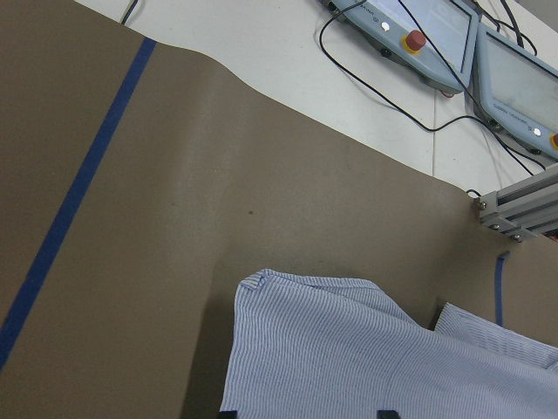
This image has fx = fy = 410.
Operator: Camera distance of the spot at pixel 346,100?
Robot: 57.1 cm.
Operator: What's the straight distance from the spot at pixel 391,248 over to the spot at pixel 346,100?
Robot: 27.4 cm.
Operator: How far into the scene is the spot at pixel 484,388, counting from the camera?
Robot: 35.9 cm.
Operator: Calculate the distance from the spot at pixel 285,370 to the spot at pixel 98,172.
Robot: 19.1 cm.
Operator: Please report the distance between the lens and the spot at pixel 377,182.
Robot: 39.4 cm.
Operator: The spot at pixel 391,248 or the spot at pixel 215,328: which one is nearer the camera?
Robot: The spot at pixel 215,328.
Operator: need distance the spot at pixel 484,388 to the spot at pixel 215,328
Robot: 25.2 cm.
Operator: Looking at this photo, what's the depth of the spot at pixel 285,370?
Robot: 29.0 cm.
